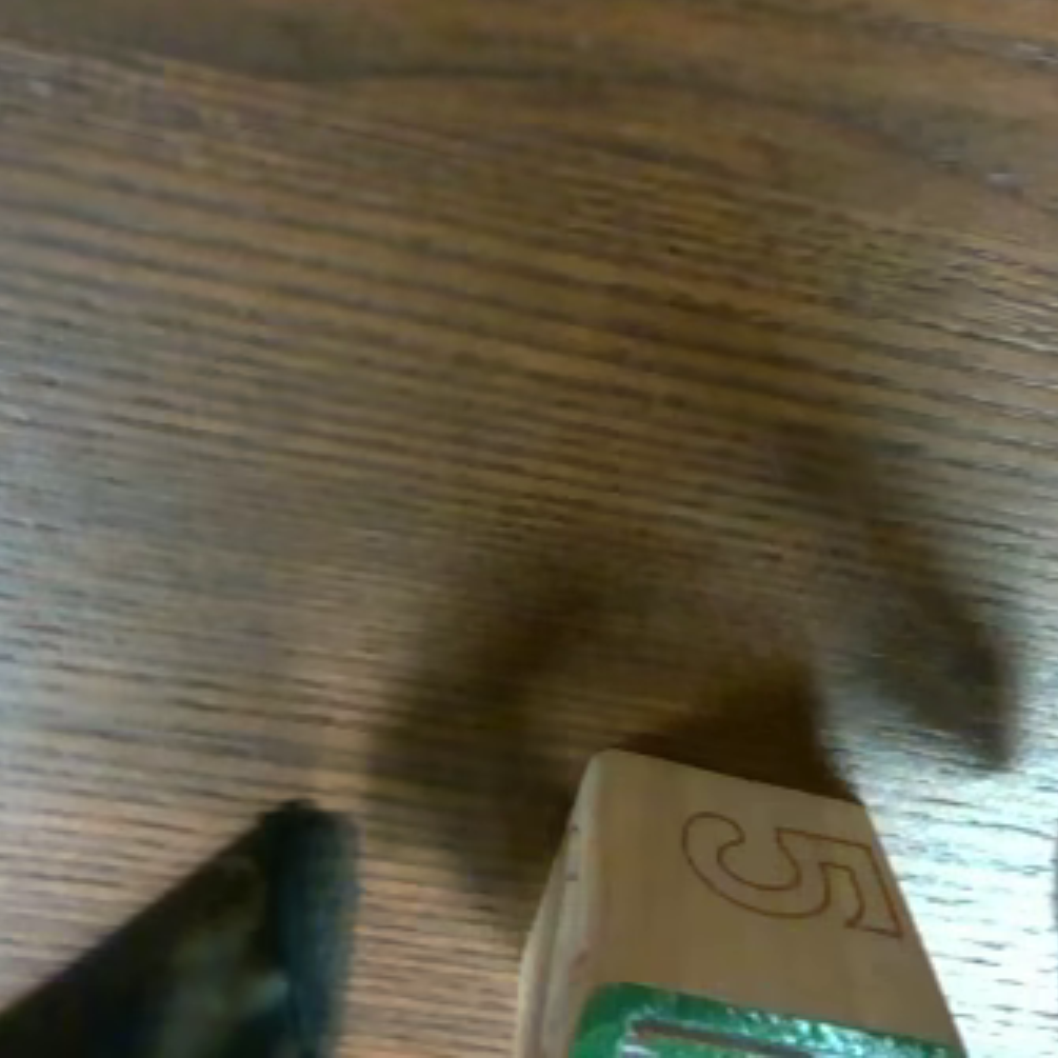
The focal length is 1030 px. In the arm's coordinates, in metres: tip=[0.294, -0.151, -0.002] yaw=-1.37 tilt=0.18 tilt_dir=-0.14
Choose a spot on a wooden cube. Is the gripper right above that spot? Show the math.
Wooden cube: pixel (721, 936)
Spot straight below the gripper: (661, 853)
Gap right in the picture ≈ 0.004 m
Gap up in the picture ≈ 0.005 m (measured parallel to the ground, though from here the point appears below the landing spot)
Picture right, in the arm's axes = (cos(yaw), sin(yaw)) = (cos(-1.37), sin(-1.37)) = (0.199, -0.980)
Picture up, in the arm's axes = (-sin(yaw), cos(yaw)) = (0.980, 0.199)
Move = gap right × picture right + gap up × picture up = 0.004 × (0.199, -0.980) + 0.005 × (0.980, 0.199) = (0.006, -0.003) m
Target = tip + move = (0.294, -0.151) + (0.006, -0.003) = (0.300, -0.154) m
Length of the move = √(0.006² + (-0.003)²) = 0.007 m
Lined up (within 0.02 m)? 0.007 < 0.02, so yes
